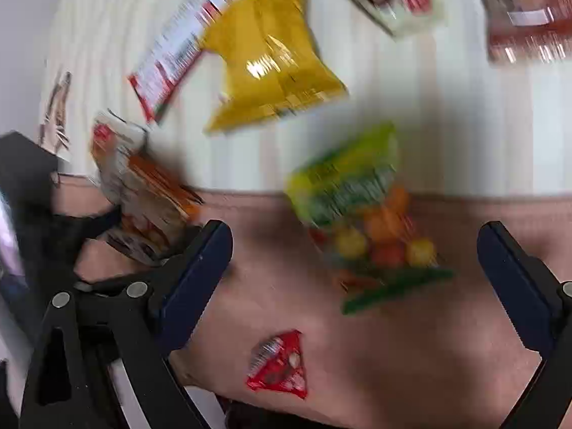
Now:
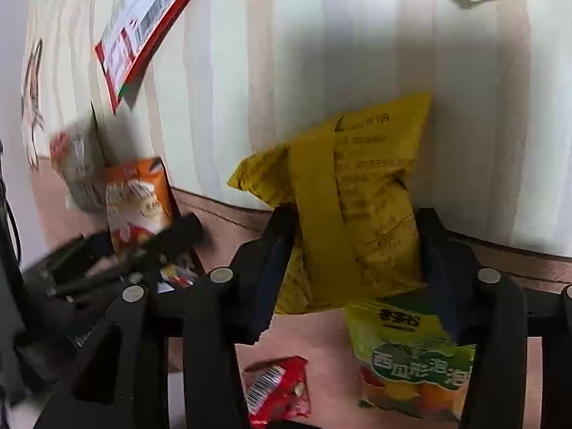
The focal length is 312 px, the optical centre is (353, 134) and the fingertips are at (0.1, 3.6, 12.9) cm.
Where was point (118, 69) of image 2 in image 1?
[155, 93]
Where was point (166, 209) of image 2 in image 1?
[182, 211]
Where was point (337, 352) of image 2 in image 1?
[333, 323]
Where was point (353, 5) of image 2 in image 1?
[326, 45]
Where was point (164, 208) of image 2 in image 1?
[179, 210]
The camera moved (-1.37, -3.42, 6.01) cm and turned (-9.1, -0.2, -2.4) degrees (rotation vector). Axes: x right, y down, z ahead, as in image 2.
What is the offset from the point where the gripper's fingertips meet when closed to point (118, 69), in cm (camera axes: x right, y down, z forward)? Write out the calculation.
Match in image 1: (155, 93)
Lens distortion: too large to triangulate
Estimated depth ~ 17.0 cm
Right of the camera ~ -16.6 cm
Down from the camera ~ -4.6 cm
Offset = (right, down, depth) - fingertips = (-16.6, -4.6, 17.0) - (0.1, 3.6, 12.9) = (-16.7, -8.2, 4.1) cm
Is that point where the fingertips would close? no
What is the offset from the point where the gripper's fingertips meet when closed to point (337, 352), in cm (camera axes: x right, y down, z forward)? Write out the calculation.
Match in image 1: (333, 323)
Lens distortion: too large to triangulate
Estimated depth ~ 15.9 cm
Right of the camera ~ -1.0 cm
Down from the camera ~ 13.5 cm
Offset = (right, down, depth) - fingertips = (-1.0, 13.5, 15.9) - (0.1, 3.6, 12.9) = (-1.1, 9.9, 3.0) cm
Is that point where the fingertips would close? no
